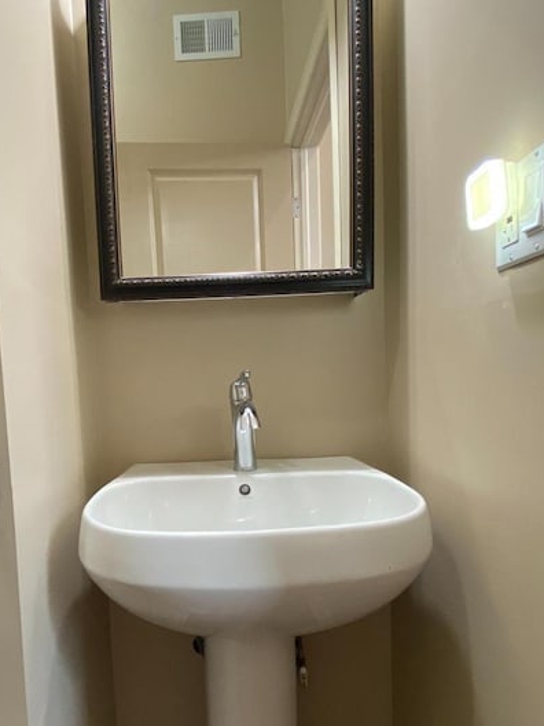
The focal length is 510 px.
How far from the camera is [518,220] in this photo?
0.66 metres

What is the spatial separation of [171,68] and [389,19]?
0.45m

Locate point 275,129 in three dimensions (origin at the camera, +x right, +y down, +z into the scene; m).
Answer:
(0.00, -0.47, 1.12)

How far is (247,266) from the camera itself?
1.09 meters

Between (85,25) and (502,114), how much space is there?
86 centimetres

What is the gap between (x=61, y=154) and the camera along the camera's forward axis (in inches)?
39.6

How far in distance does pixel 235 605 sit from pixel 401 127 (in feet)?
3.06

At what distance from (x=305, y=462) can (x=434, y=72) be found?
0.72 metres

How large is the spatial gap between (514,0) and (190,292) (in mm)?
652

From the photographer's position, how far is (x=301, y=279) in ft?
3.54

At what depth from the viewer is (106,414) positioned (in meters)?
1.10

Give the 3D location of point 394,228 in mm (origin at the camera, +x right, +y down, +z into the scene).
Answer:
(245, -268, 1127)

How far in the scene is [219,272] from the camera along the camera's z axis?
1.08 meters

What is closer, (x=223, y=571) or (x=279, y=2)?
(x=223, y=571)

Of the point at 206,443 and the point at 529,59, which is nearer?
the point at 529,59

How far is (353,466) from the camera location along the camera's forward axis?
3.39ft

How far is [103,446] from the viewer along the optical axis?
43.3 inches

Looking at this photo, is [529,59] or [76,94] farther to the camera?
[76,94]

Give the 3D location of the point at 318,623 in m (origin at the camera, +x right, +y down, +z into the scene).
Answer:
(0.06, 0.37, 0.71)

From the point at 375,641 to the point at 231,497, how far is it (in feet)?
1.70

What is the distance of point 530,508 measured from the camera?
65 cm
